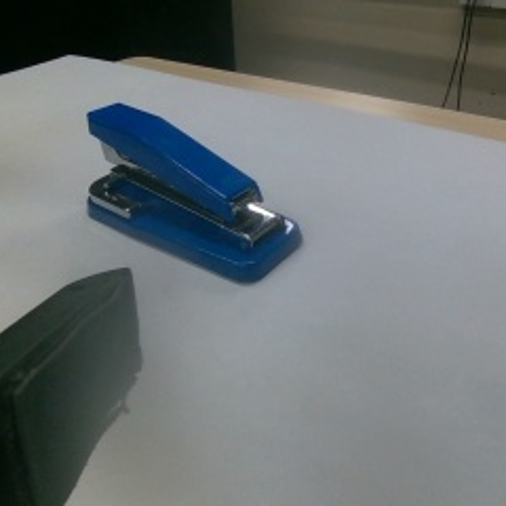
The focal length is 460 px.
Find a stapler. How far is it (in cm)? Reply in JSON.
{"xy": [173, 197], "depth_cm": 24.6}
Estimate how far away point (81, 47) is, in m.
0.933
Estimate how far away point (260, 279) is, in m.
0.225
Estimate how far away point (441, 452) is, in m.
0.153
